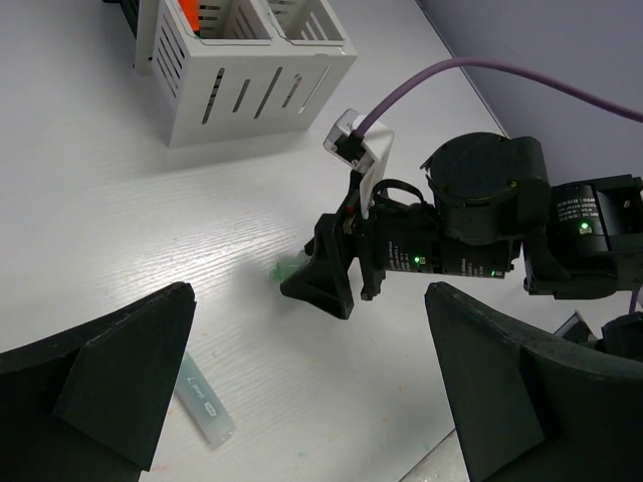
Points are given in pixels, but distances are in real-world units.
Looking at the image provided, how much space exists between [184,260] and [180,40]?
0.192 meters

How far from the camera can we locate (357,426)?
15.17 inches

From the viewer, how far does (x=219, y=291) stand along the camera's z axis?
37.7cm

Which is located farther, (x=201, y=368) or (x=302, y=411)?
(x=302, y=411)

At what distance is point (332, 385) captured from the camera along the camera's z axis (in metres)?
0.391

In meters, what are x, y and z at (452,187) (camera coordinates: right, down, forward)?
(0.081, -0.037, 0.248)

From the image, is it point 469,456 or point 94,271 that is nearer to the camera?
point 469,456

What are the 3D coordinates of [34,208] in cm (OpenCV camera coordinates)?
(-24.7, -3.3, 33.2)

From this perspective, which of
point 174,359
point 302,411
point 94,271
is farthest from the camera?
point 302,411

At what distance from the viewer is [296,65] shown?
15.18 inches

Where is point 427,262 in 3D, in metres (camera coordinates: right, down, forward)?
(0.082, 0.013, 0.312)

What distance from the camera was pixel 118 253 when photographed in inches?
13.71

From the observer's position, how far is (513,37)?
75.4 centimetres

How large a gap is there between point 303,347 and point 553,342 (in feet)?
1.069

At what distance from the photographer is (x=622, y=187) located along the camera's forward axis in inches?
10.33

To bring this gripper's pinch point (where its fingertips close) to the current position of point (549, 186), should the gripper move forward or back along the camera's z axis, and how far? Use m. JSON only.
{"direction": "forward", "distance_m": 0.090}

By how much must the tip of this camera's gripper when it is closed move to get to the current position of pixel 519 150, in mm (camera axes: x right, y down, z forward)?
(129, -77, 97)

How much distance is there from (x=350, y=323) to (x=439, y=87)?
507mm

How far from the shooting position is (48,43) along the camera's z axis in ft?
1.309

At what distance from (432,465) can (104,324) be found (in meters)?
0.404

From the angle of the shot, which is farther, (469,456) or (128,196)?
(128,196)

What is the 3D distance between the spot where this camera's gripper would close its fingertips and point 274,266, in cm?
26.9

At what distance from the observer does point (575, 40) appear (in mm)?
680

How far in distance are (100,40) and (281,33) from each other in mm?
215

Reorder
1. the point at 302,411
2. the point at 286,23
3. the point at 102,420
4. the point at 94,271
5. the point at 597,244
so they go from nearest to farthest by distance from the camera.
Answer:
the point at 102,420 → the point at 597,244 → the point at 94,271 → the point at 302,411 → the point at 286,23

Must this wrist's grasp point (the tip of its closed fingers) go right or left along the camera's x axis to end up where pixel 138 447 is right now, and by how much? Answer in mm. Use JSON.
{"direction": "left", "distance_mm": 46}
